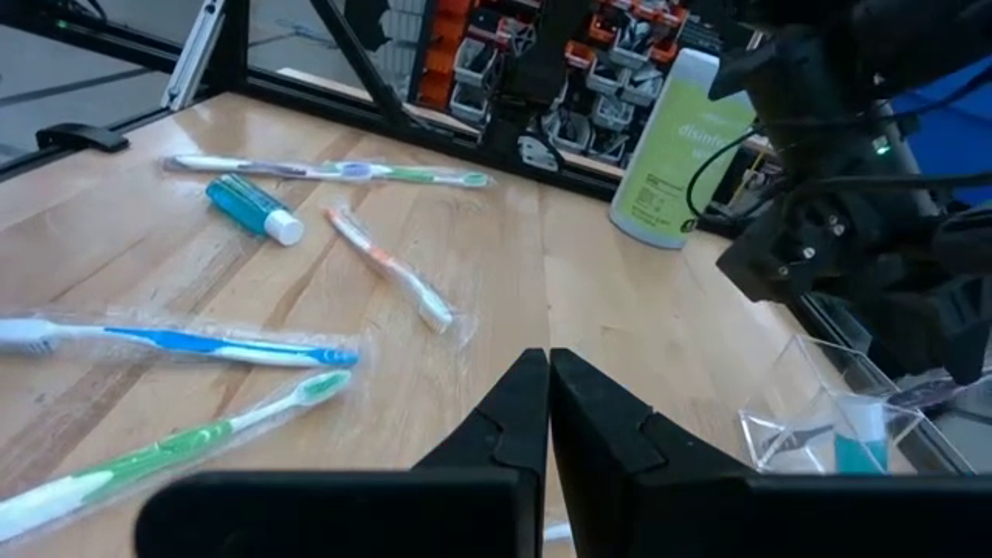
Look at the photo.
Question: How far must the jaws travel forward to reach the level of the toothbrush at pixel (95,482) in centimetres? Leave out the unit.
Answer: 6.7

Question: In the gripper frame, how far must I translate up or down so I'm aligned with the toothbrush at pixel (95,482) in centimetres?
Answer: down 9.4

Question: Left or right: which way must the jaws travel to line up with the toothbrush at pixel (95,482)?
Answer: left

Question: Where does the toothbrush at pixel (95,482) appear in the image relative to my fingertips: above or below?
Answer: below

